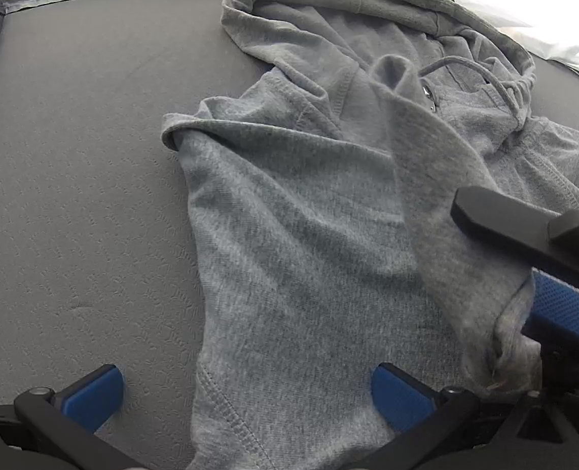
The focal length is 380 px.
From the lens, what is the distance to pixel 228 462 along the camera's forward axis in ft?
0.358

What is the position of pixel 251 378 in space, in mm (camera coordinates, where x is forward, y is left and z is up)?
(125, 13, -50)

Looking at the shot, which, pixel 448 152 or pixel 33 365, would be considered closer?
pixel 448 152

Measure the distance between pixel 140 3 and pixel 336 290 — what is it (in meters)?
0.325

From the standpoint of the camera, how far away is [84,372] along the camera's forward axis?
13.4 centimetres

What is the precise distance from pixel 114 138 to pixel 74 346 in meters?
0.122

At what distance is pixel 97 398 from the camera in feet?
0.335

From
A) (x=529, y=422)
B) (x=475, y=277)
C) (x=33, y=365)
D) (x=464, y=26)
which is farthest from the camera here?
(x=464, y=26)

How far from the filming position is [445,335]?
0.475 feet

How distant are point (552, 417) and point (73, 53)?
1.160ft

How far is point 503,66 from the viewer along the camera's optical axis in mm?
252

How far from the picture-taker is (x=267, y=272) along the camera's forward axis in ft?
0.465

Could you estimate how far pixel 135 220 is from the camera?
174 mm

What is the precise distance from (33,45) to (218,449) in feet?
1.156

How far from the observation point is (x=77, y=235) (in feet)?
0.545

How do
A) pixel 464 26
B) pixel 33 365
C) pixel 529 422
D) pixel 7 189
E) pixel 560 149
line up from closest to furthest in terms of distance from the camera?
pixel 529 422
pixel 33 365
pixel 7 189
pixel 560 149
pixel 464 26

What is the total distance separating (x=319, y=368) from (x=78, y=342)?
102mm

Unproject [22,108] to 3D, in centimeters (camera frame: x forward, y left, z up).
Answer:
(21.0, 18.5, 9.8)

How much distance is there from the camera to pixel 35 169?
0.602 ft

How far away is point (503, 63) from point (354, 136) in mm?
220

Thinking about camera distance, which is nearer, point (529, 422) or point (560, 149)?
point (529, 422)

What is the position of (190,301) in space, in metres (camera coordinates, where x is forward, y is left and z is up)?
(0.157, 0.042, -0.028)

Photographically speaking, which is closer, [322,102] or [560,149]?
[322,102]
